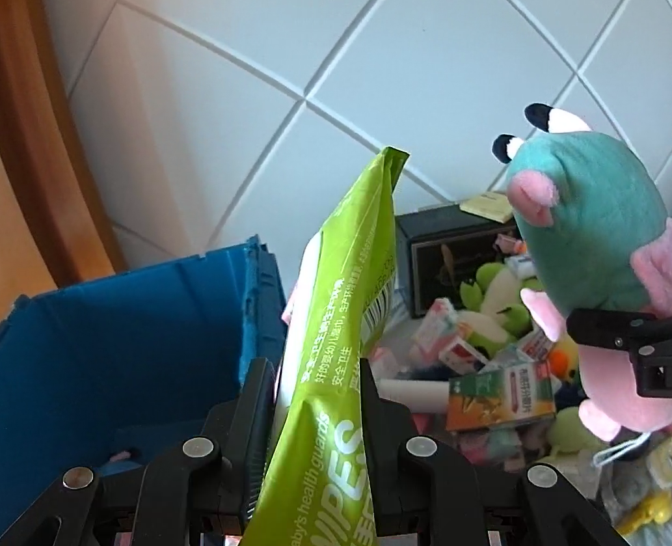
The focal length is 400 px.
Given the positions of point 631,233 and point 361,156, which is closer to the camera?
point 631,233

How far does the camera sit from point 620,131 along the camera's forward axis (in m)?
0.759

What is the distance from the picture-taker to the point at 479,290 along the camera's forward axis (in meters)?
0.667

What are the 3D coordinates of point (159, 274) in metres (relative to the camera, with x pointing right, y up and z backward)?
(-0.240, -0.002, -0.511)

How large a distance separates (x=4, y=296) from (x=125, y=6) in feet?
2.099

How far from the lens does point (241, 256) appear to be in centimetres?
52.1

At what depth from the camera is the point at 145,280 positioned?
0.512 meters

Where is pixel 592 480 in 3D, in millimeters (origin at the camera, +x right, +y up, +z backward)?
(297, -236, -344)

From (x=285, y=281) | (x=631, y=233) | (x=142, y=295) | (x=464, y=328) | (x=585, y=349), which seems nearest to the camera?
(x=631, y=233)

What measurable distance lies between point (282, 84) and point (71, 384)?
631 mm

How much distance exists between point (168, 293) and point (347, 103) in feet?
1.501

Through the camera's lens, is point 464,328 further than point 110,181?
No

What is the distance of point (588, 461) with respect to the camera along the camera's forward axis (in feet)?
1.213

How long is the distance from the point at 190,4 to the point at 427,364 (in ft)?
2.406

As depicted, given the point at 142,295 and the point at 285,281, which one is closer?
the point at 142,295

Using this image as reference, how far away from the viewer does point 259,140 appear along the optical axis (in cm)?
71.1

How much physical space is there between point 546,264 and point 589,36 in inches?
32.60

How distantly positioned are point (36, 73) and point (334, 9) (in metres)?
0.539

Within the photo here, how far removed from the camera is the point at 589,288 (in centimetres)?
16.8

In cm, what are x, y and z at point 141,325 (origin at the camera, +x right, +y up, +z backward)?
(-28.5, -7.8, -54.1)

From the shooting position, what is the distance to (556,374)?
51.0 centimetres

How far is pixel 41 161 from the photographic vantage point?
56.5 cm

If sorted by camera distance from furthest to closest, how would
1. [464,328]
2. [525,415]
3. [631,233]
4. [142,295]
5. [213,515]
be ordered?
[464,328] → [142,295] → [525,415] → [631,233] → [213,515]
